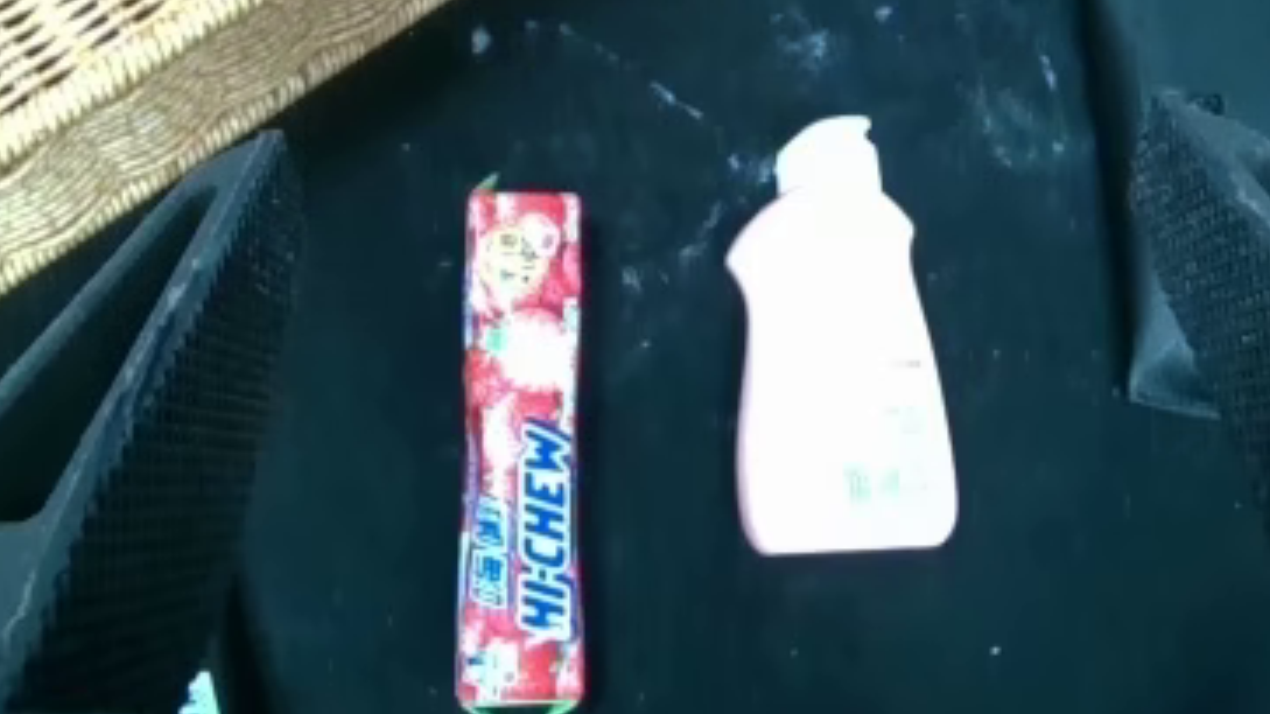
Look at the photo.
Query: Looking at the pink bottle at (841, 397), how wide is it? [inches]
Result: The physical width of the pink bottle at (841, 397) comes out to 1.8 inches.
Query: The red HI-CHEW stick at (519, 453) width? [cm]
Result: The real-world width of the red HI-CHEW stick at (519, 453) is close to 2.7 centimetres.
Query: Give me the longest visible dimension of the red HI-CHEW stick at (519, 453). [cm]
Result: Along its longest axis, the red HI-CHEW stick at (519, 453) measures 12.5 centimetres.
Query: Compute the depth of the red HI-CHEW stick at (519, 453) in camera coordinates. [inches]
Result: The red HI-CHEW stick at (519, 453) has a depth from the camera of 10.9 inches.
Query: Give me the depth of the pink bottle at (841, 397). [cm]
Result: Seen from the camera, the pink bottle at (841, 397) lies at a depth of 28.3 centimetres.
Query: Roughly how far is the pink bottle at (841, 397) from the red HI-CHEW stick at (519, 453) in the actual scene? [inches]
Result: Between the pink bottle at (841, 397) and the red HI-CHEW stick at (519, 453), the distance is 3.2 inches.
